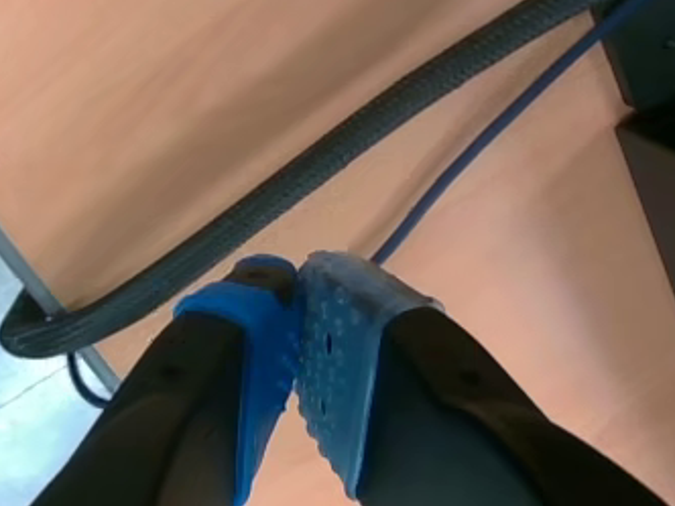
Is the gap between the camera and pixel column 123, row 305 smaller than 10 cm? Return a boolean.
False
Next, the distance between pixel column 430, row 283 and pixel column 661, row 419.
14.5 cm
Compute the depth difference, pixel column 673, row 433 minus pixel column 318, row 43.
11.5 cm
Estimate how far from the lens pixel column 66, row 393 is.
106.0 cm
how far apart pixel column 123, row 305 and pixel column 318, row 43
11.9 cm
